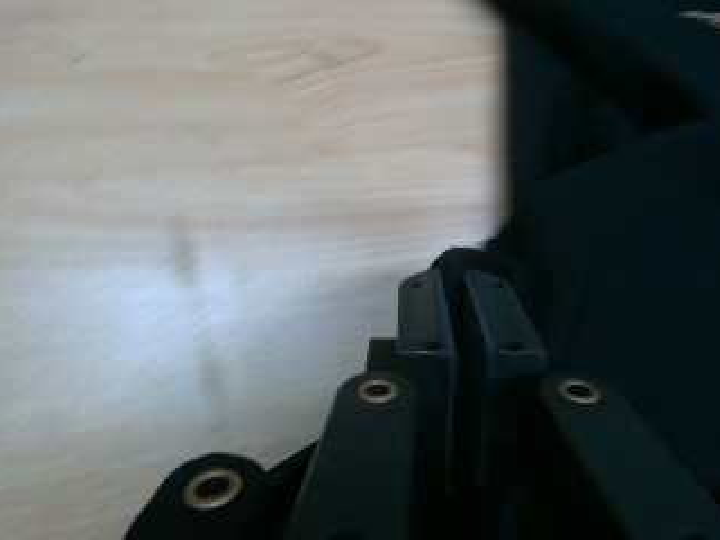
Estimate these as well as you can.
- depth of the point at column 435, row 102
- 17.9 centimeters
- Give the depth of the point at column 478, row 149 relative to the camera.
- 17.2 centimeters
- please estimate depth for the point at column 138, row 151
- 15.5 centimeters
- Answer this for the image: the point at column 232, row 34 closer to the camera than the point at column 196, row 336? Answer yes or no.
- no
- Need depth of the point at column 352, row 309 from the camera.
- 14.0 centimeters
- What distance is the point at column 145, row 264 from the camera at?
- 13.9 centimeters
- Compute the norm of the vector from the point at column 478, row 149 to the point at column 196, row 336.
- 11.2 centimeters
